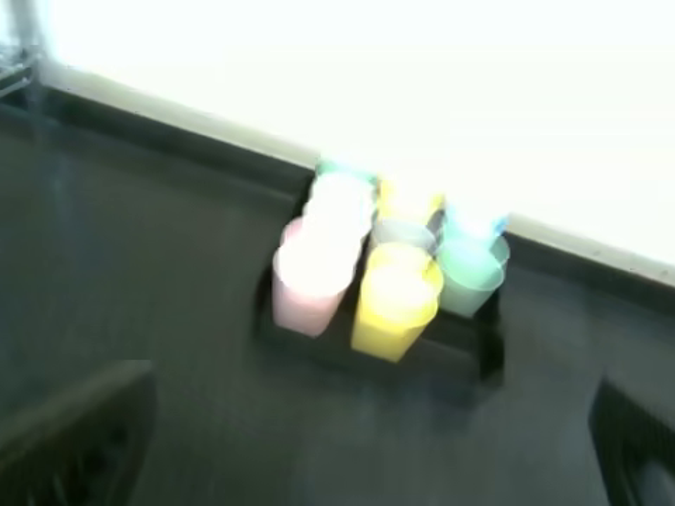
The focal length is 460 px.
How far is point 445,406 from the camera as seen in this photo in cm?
45.2

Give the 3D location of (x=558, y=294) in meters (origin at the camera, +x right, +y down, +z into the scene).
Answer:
(0.309, 0.058, 0.625)

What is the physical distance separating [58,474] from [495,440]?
440 millimetres

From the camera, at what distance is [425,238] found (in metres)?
0.545

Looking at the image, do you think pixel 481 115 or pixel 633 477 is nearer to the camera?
pixel 633 477

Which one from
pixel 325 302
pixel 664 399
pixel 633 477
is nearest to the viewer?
pixel 633 477

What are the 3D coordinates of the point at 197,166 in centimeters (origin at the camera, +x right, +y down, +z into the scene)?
(-20.2, -12.6, 66.7)

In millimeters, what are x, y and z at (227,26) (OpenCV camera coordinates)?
(-136, -280, 563)

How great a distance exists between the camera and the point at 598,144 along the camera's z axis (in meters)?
0.524

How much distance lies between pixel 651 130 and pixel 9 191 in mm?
746

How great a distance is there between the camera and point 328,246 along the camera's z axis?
48.1 cm

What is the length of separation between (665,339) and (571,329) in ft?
0.496

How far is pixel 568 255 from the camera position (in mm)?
619

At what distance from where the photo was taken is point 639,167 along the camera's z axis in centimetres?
52.8

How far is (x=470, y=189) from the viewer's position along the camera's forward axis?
0.610 metres

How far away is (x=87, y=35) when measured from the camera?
614 mm

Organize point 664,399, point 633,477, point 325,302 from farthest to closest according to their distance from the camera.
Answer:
1. point 664,399
2. point 325,302
3. point 633,477

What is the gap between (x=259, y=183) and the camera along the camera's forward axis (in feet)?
2.187

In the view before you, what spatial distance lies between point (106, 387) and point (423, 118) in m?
0.546

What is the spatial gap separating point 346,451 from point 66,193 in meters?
0.453

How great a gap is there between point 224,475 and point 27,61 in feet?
2.002

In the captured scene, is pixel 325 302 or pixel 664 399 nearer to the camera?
pixel 325 302

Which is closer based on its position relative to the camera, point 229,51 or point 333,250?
point 333,250
